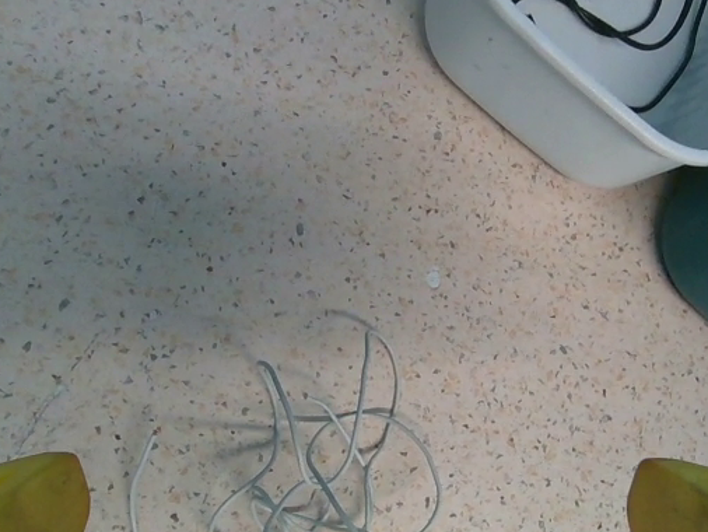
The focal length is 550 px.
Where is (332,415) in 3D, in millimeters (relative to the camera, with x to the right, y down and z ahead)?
(-9, 59, 215)

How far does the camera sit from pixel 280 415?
8.28 inches

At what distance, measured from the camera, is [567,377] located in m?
0.25

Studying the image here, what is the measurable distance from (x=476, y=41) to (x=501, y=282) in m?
0.11

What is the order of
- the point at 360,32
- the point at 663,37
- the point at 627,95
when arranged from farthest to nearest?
the point at 663,37 → the point at 627,95 → the point at 360,32

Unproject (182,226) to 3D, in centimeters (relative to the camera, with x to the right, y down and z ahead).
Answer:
(-6.8, -1.6, 21.7)

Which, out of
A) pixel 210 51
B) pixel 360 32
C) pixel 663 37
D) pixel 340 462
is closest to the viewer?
pixel 340 462

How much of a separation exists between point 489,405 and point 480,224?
83 millimetres

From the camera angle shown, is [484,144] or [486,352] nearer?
[486,352]

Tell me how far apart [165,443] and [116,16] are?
0.18 m

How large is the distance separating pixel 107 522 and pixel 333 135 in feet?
0.58

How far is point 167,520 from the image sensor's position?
0.19 m

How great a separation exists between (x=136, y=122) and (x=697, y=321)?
0.953ft

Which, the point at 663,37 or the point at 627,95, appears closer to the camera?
the point at 627,95

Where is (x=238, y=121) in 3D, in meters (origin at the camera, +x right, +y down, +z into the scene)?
(-0.049, -0.062, 0.235)

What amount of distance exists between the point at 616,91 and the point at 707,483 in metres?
0.28

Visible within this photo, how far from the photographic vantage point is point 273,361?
0.21 metres

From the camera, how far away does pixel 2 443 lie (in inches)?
7.09

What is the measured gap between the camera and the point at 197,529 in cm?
19.1

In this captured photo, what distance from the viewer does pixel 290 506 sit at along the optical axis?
203 millimetres

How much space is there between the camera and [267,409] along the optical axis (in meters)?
0.21

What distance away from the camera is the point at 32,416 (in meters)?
0.18

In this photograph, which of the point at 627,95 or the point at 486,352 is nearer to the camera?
the point at 486,352
